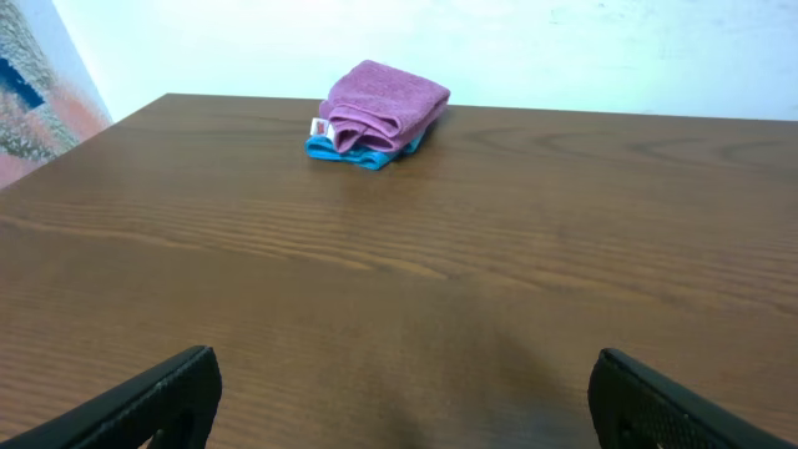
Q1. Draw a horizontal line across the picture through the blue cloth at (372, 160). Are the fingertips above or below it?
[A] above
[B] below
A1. [B] below

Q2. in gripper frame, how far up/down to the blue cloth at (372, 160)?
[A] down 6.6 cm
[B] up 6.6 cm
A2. [A] down 6.6 cm

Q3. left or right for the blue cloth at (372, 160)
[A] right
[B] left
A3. [B] left

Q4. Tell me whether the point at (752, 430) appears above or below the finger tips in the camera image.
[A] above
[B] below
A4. [B] below

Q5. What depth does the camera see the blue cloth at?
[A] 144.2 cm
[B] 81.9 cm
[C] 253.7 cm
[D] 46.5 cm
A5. [D] 46.5 cm

